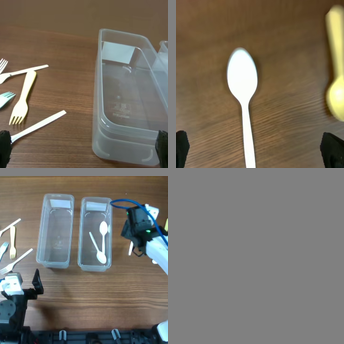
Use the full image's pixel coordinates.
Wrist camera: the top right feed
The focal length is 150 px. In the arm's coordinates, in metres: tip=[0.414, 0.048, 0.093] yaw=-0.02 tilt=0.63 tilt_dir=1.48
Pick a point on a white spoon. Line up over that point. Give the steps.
White spoon: at (242, 79)
Where the gripper would land: (250, 126)
Offset right in the picture ≈ -0.011 m
Offset up in the picture ≈ 0.058 m
Picture right, in the arm's axes = (cos(yaw), sin(yaw)) = (cos(-0.02), sin(-0.02)) = (1.000, -0.020)
Picture up, in the arm's axes = (-sin(yaw), cos(yaw)) = (0.020, 1.000)
Move = offset right × picture right + offset up × picture up = -0.011 × (1.000, -0.020) + 0.058 × (0.020, 1.000) = (-0.010, 0.058) m
New position = tip + move = (0.414, 0.048) + (-0.010, 0.058) = (0.404, 0.106) m
Length of the move = √((-0.010)² + 0.058²) = 0.059 m
Lined up before moving (within 0.02 m)? 0.059 ≥ 0.02, so no
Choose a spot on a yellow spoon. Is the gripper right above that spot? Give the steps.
Yellow spoon: at (341, 93)
Where the gripper would land: (250, 126)
Offset right in the picture ≈ 0.116 m
Offset up in the picture ≈ 0.042 m
Picture right, in the arm's axes = (cos(yaw), sin(yaw)) = (cos(-0.02), sin(-0.02)) = (1.000, -0.020)
Picture up, in the arm's axes = (-sin(yaw), cos(yaw)) = (0.020, 1.000)
Move = offset right × picture right + offset up × picture up = 0.116 × (1.000, -0.020) + 0.042 × (0.020, 1.000) = (0.117, 0.040) m
New position = tip + move = (0.414, 0.048) + (0.117, 0.040) = (0.531, 0.088) m
Length of the move = √(0.117² + 0.040²) = 0.124 m
Lined up (within 0.02 m)? 0.124 ≥ 0.02, so no
